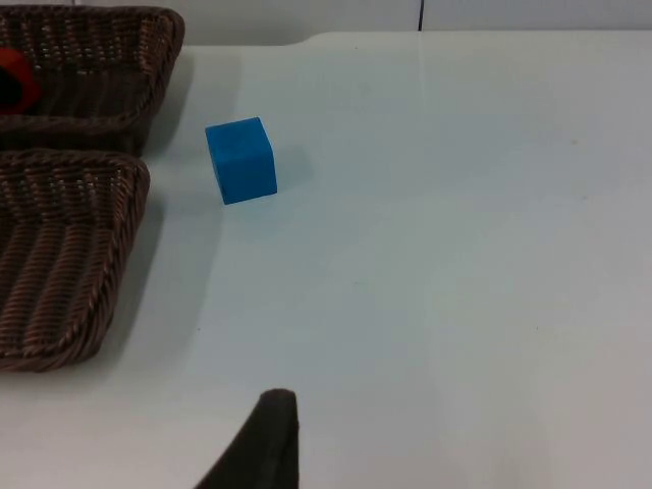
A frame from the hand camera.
I need to know if the spot at pixel (86, 386) is closer than 80 cm to the camera. True or false? Answer: true
Let me know the depth of the spot at pixel (205, 196). Report lengths in cm. Answer: 55.5 cm
Work out how far the spot at pixel (577, 80) is from the camera's viewpoint. Report lengths in cm. Answer: 65.2 cm
Along the viewing direction, how far away is the spot at pixel (106, 214)? Report lengths in cm. Answer: 51.2 cm
The spot at pixel (26, 378) is less than 100 cm from camera, true? True or false? Answer: true
what's the real distance the spot at pixel (596, 247) to the spot at pixel (106, 214)
Report lengths in cm. Answer: 39.9 cm
what is distance of the spot at pixel (148, 355) to the camera
Report lengths in cm. Answer: 44.9 cm
